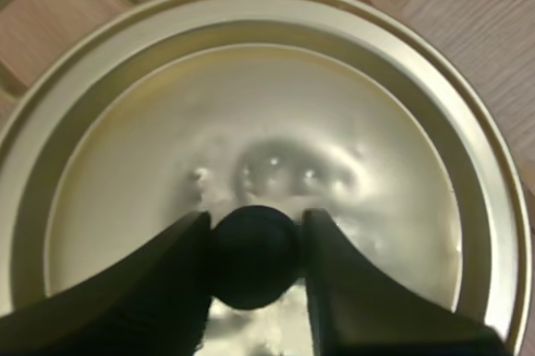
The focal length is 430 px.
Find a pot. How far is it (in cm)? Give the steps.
Pixel: (222, 97)
Endpoints: (1, 135), (513, 161)
Span in pixels = √((513 - 1)² + (161 - 135)²) = 513 px
Actual span ≈ 15.8 cm
Depth = focal length × actual span / span in pixels = 430 × 15.8 / 513 = 13.2 cm
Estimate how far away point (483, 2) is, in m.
0.217
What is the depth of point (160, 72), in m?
0.140
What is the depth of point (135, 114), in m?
0.140
